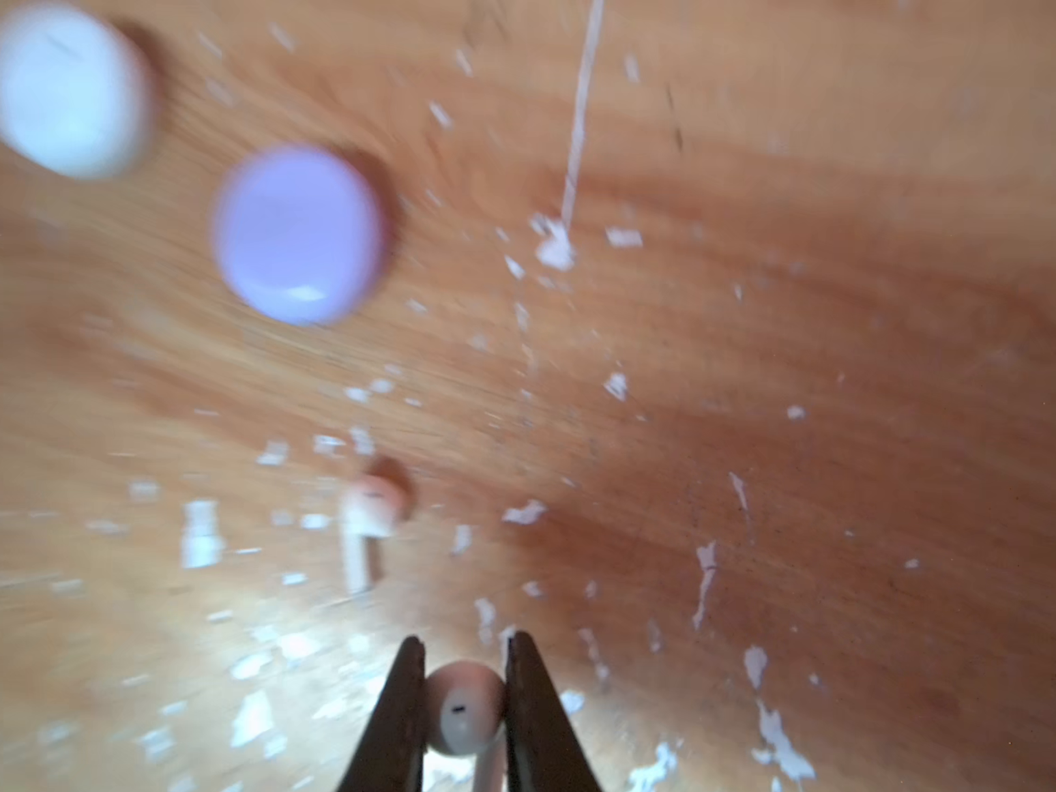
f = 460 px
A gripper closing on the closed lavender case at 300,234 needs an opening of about 51 mm.
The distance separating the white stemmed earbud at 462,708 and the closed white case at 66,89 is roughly 200 mm.
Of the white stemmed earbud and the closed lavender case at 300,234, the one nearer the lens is the white stemmed earbud.
